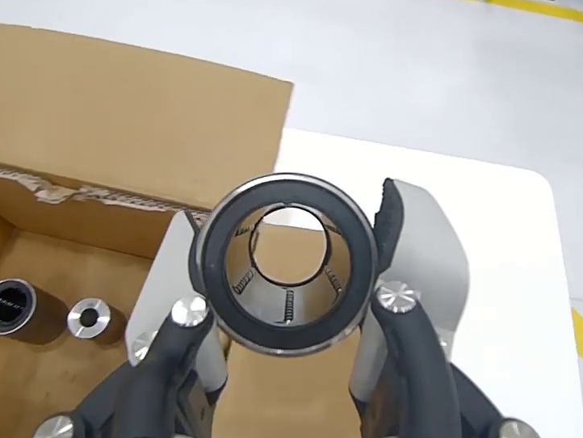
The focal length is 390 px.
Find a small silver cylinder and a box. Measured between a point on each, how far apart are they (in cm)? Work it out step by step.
Small silver cylinder: pixel (91, 319), depth ≈ 36.4 cm
Box: pixel (52, 162), depth ≈ 29.8 cm
Offset across the image ≈ 14.2 cm
Depth offset = 36.4 - 29.8 = 6.6 cm
Distance = sqrt(offset across the image^2 + depth offset^2) = sqrt(14.2^2 + 6.6^2) = 15.7 cm
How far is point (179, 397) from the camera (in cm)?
7.5
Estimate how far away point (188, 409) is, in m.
0.077
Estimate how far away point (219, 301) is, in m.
0.101
